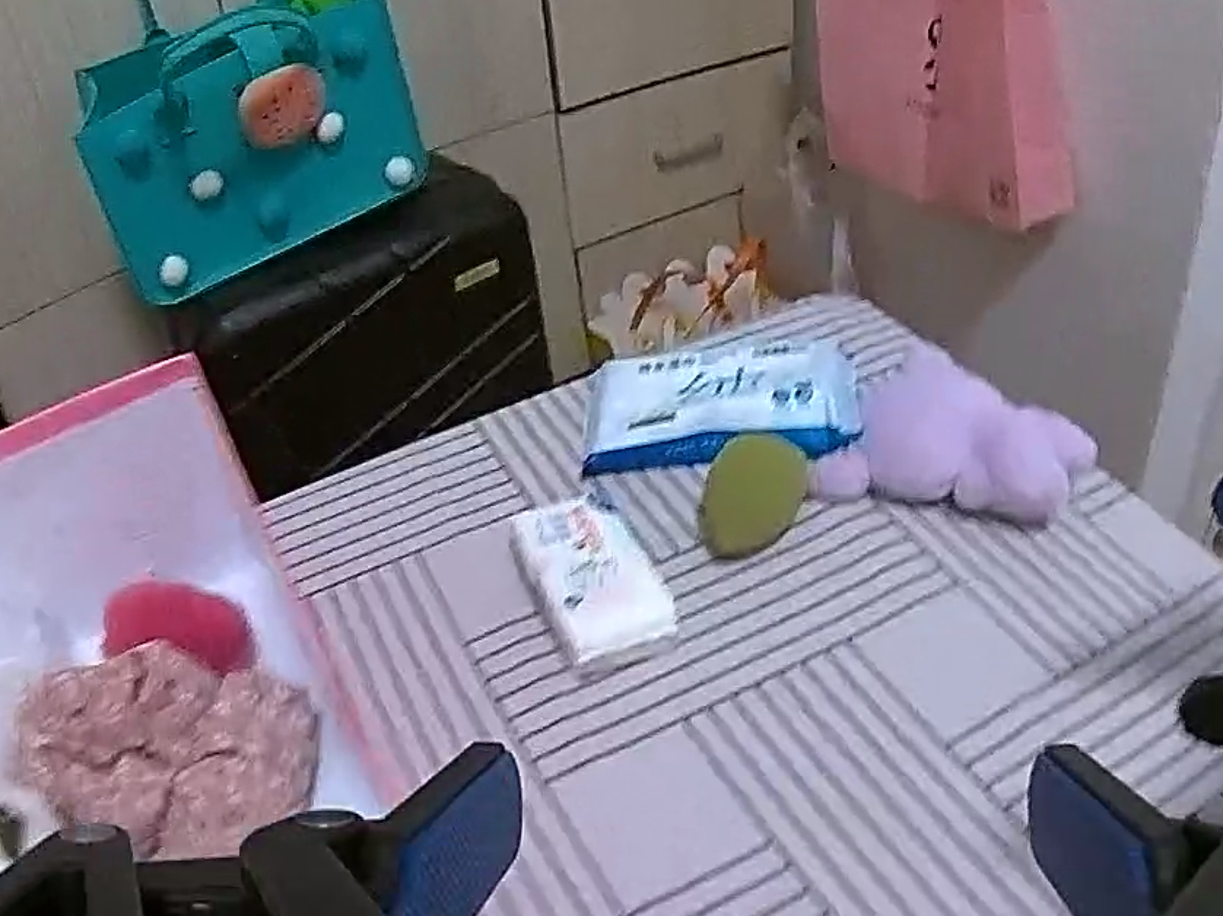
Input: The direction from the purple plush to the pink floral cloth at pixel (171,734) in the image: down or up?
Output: down
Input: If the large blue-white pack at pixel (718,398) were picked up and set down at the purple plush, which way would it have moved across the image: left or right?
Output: right
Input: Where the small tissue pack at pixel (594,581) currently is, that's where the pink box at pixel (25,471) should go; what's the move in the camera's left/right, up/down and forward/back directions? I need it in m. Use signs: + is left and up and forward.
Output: (-0.219, -0.041, 0.058)
